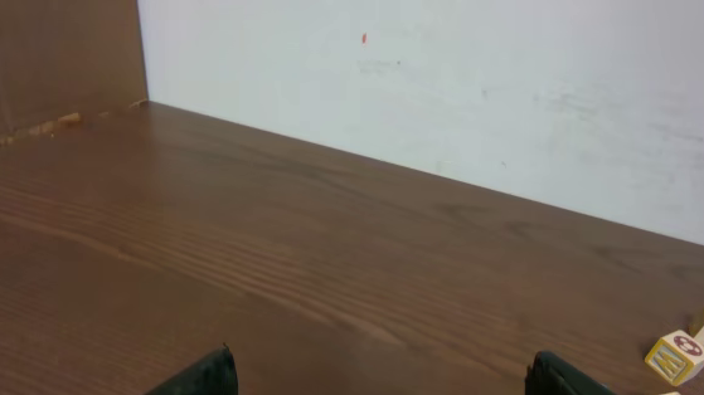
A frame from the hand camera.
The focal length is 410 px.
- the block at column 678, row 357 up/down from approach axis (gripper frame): Down: 167 millimeters
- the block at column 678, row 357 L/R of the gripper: Right
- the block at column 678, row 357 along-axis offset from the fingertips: 178 millimeters
